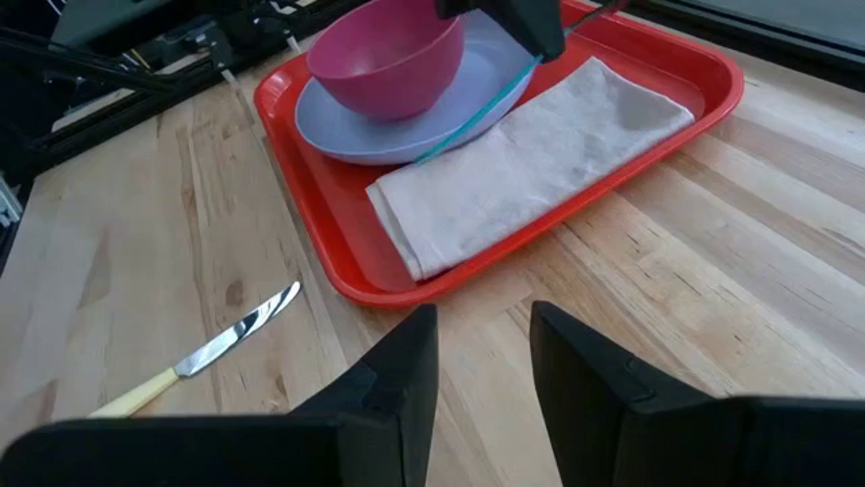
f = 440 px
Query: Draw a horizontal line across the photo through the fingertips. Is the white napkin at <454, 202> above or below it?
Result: Above
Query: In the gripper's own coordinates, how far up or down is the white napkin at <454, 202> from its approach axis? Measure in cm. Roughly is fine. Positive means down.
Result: 3
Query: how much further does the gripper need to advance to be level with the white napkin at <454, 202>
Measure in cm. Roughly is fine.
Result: 24
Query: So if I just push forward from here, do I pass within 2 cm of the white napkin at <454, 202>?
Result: No
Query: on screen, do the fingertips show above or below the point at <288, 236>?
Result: Below
